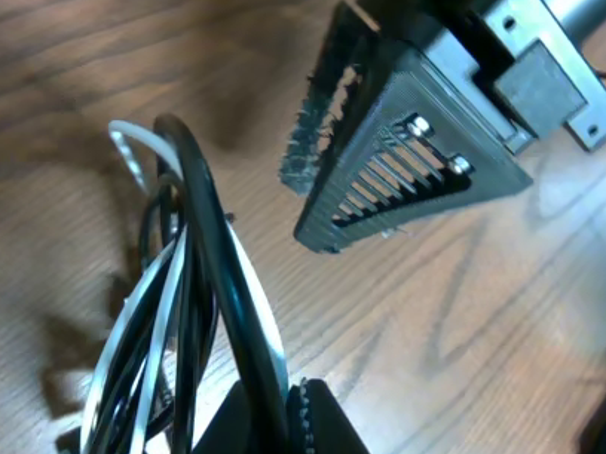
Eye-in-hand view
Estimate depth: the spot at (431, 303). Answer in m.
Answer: around 0.32m
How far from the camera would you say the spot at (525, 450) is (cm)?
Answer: around 35cm
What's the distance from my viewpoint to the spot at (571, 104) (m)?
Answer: around 0.13m
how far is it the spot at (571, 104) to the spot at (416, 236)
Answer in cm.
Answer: around 18cm
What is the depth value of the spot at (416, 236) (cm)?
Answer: around 31cm
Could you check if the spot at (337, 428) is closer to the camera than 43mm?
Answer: no
